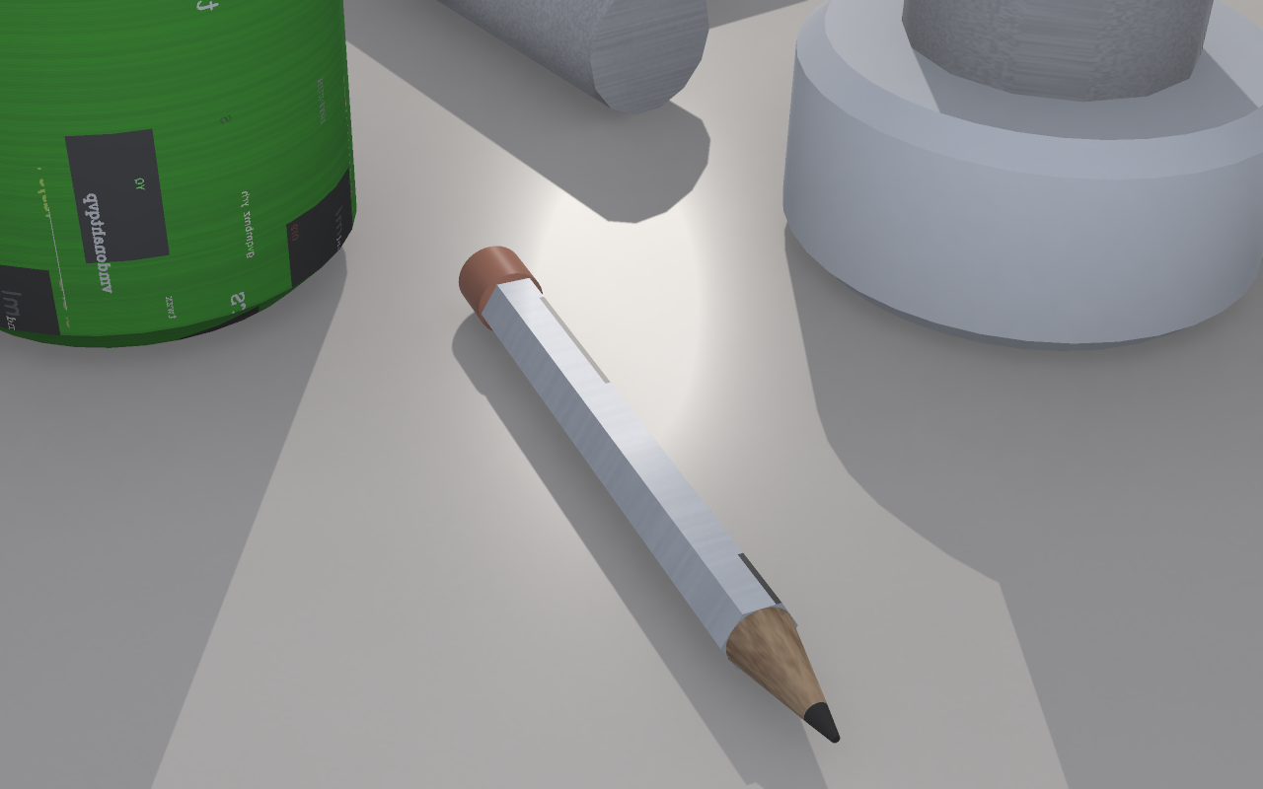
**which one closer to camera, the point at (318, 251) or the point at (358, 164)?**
The point at (318, 251)

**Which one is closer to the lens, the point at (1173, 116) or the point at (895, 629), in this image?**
The point at (895, 629)

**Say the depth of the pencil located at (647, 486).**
Roughly 22.0 cm

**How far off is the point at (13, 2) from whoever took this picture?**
Roughly 22.1 cm

